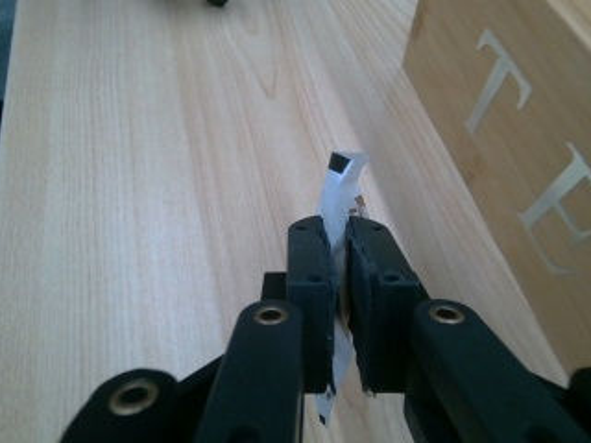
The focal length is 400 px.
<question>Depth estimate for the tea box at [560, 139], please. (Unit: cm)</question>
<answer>roughly 11.3 centimetres</answer>
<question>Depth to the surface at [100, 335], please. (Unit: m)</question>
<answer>roughly 0.139 metres</answer>
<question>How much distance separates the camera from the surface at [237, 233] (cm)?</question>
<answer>roughly 15.7 centimetres</answer>
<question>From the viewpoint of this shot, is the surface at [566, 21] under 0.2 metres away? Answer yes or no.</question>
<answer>yes</answer>
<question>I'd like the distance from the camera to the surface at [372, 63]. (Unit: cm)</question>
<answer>roughly 20.3 centimetres</answer>
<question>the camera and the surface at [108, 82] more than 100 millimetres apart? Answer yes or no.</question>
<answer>yes</answer>
